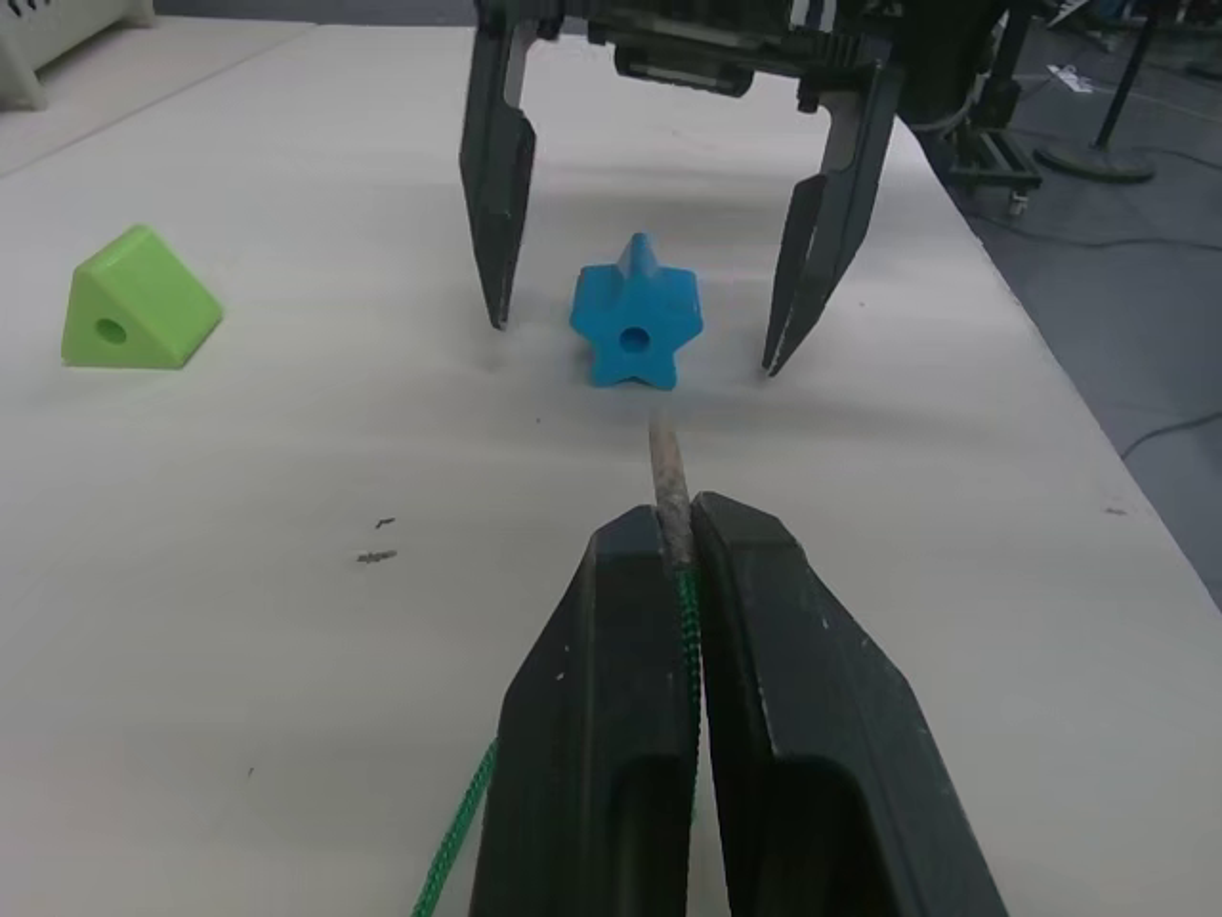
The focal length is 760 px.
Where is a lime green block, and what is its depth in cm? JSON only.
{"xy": [132, 298], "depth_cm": 19.0}
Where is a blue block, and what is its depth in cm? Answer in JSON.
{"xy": [634, 339], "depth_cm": 19.2}
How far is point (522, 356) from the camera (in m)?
0.207
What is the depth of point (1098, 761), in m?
0.119
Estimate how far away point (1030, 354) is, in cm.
21.5
